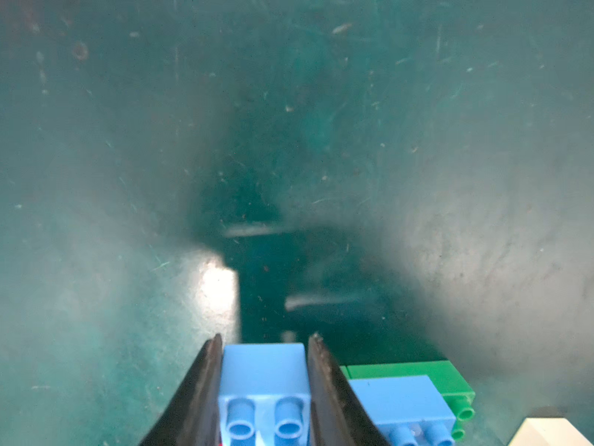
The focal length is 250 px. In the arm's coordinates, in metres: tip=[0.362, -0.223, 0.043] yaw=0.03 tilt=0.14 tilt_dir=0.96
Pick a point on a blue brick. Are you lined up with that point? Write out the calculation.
Blue brick: at (262, 371)
Spot straight below the gripper: (267, 358)
Error right in the picture ≈ -0.002 m
Error up in the picture ≈ 0.003 m
Picture right, in the arm's axes = (cos(yaw), sin(yaw)) = (cos(0.03), sin(0.03)) = (1.000, 0.030)
Picture up, in the arm's axes = (-sin(yaw), cos(yaw)) = (-0.030, 1.000)
Move = error right × picture right + error up × picture up = -0.002 × (1.000, 0.030) + 0.003 × (-0.030, 1.000) = (-0.002, 0.003) m
New position = tip + move = (0.362, -0.223) + (-0.002, 0.003) = (0.360, -0.220) m
Distance to move = √((-0.002)² + 0.003²) = 0.004 m
Lined up (within 0.02 m)? 0.004 < 0.02, so yes
